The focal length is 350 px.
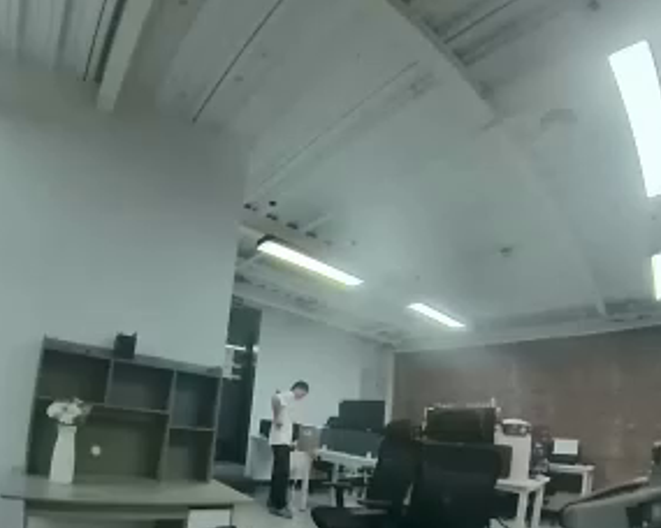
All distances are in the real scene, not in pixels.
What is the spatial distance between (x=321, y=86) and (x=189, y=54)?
778mm

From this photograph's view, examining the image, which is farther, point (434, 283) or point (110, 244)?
point (434, 283)

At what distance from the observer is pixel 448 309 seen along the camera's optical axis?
5414mm

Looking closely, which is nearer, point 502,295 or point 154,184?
point 154,184

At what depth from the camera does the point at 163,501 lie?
993 millimetres

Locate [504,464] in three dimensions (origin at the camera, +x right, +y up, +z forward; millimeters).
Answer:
(1366, -1369, 2289)

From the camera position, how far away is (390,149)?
267.2 centimetres

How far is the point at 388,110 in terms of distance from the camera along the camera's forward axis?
233.9 cm

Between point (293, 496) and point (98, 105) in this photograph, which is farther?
point (293, 496)

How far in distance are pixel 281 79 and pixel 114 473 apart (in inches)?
93.29

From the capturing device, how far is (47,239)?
1.381 m

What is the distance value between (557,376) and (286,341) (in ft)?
13.194

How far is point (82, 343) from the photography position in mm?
1333

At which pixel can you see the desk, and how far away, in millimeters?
(100, 499), 842 millimeters

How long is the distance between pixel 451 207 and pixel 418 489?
2.384 metres

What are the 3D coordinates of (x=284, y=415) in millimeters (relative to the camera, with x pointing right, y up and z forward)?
(-474, -1691, 3656)

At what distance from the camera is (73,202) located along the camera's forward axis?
152.9cm

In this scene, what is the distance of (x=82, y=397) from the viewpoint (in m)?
1.237
